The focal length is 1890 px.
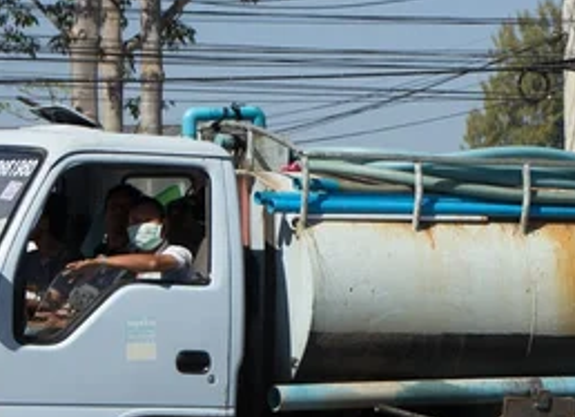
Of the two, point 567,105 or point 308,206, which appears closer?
point 308,206

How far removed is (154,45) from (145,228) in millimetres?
13774

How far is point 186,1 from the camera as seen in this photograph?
23.8 meters

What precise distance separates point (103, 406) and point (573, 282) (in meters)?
2.73

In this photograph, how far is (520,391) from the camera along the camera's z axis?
33.4ft

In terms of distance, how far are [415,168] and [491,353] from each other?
1083mm

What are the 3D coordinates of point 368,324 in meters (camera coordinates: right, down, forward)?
(0.42, 0.59, 9.63)

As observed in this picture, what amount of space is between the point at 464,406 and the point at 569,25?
14.7 metres

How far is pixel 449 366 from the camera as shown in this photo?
1004 cm

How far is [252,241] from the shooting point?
9.82 m

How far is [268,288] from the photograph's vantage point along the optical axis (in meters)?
9.78

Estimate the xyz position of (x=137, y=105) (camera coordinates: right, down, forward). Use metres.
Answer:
(-1.91, -1.30, 24.09)

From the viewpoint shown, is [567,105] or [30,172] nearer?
[30,172]

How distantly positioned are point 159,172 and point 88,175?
1.24ft

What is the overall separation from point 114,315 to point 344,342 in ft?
3.88

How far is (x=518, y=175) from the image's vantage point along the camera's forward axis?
34.1ft

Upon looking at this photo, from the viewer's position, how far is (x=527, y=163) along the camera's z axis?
10.4 meters

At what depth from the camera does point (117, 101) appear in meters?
23.8

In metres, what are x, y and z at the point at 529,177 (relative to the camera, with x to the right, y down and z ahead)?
(1.33, -0.17, 10.34)

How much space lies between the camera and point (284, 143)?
10.2 meters

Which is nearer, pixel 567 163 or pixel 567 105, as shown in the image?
pixel 567 163
